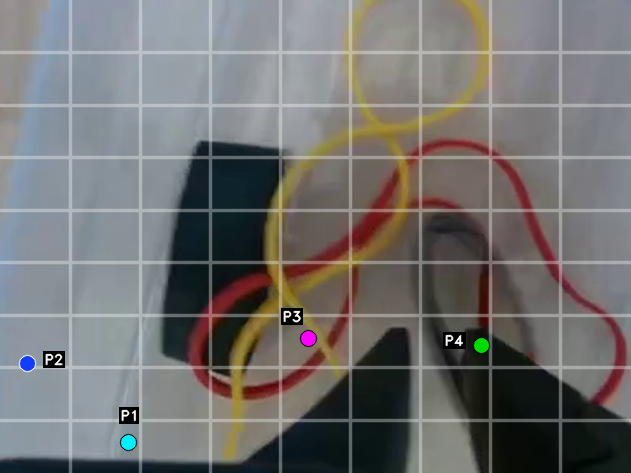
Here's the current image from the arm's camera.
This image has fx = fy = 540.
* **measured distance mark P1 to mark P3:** 2.3 in
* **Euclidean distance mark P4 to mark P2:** 4.6 in
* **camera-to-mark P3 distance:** 5.2 in
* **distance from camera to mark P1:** 5.8 in
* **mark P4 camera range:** 3.6 in
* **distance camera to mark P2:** 5.7 in
